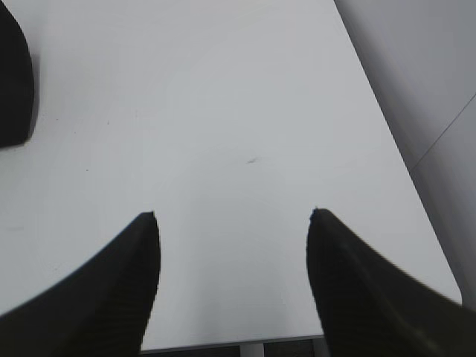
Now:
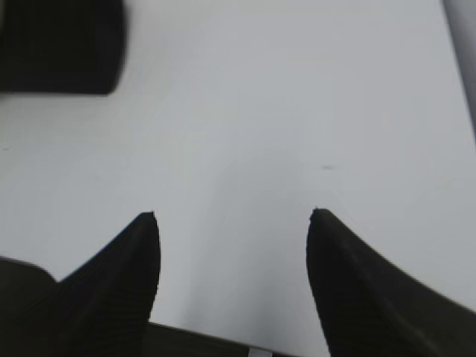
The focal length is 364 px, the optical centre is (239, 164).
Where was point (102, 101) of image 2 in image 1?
[18, 151]
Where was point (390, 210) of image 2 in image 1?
[319, 191]
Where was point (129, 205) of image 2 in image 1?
[64, 246]
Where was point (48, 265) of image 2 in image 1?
out of view
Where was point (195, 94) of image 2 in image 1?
[115, 124]
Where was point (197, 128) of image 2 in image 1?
[122, 156]
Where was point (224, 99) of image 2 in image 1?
[145, 123]
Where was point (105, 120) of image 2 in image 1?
[25, 168]
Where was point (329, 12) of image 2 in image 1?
[231, 26]
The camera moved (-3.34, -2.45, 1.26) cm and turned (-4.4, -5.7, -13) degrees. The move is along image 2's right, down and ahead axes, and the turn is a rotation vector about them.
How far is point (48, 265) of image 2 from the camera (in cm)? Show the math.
Same point in image 1: out of view, so can't triangulate
Depth by eye: about 31.8 cm
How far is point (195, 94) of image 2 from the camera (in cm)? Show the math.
Same point in image 1: (115, 124)
Lens distortion: small
Without the rotation = (115, 124) rotated by (4.4, 5.7, 13) degrees = (168, 74)
Disparity in x = 168 - 195 = -27 px
Pixels from centre = 168 - 239 = -71 px
Depth = (focal length * move right - pixels from centre * move ahead) / disparity = (364 * (-3.34) - (-71) * 1.26) / (-27) = (-1215.76 - (-89.46)) / (-27) = -1126.3 / (-27) = 41.7 cm
